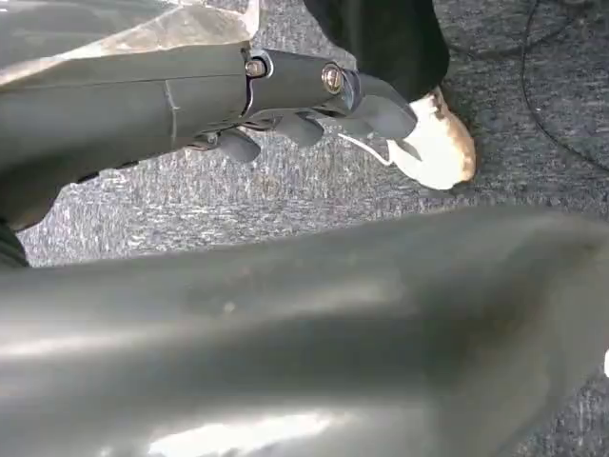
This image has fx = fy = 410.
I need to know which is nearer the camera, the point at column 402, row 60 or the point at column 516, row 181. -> the point at column 402, row 60
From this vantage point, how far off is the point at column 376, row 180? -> 0.688 meters
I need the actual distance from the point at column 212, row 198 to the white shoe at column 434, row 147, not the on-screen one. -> 0.409 meters
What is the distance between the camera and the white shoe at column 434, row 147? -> 0.591 meters
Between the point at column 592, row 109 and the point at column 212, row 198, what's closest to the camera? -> the point at column 592, row 109
